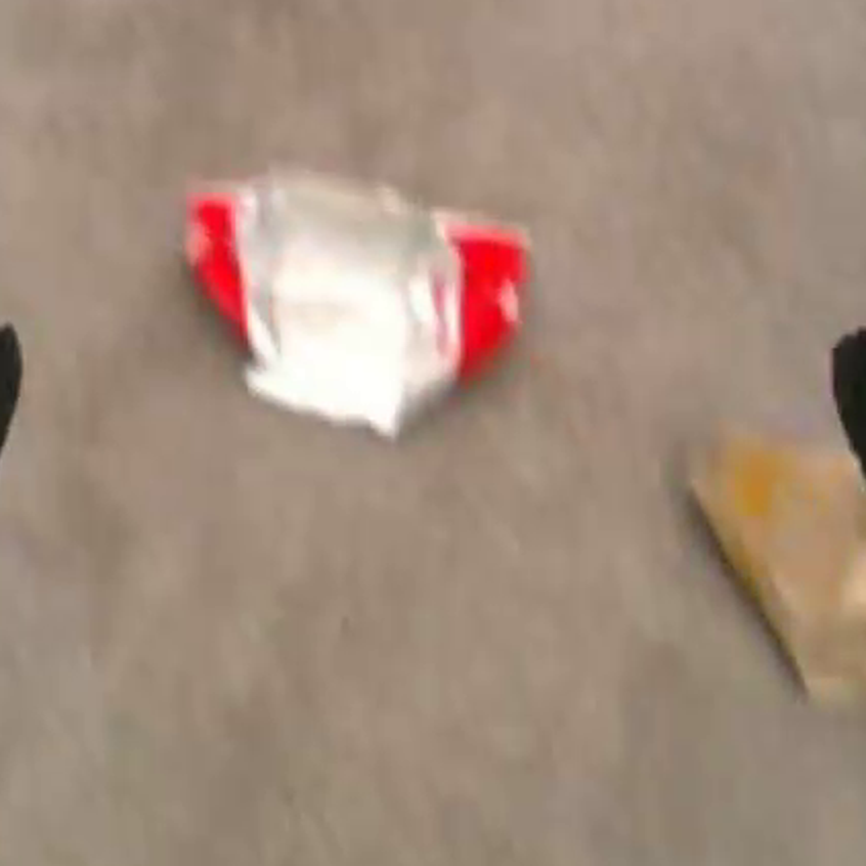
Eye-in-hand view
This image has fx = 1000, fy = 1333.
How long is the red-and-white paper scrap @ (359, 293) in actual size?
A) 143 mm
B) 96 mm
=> A) 143 mm
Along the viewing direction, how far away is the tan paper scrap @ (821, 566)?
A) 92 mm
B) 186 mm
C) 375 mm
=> C) 375 mm
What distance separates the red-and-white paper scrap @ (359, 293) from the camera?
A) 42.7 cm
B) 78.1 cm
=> A) 42.7 cm
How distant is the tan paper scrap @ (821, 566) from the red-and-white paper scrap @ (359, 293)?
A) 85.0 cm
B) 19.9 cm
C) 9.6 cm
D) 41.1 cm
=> B) 19.9 cm
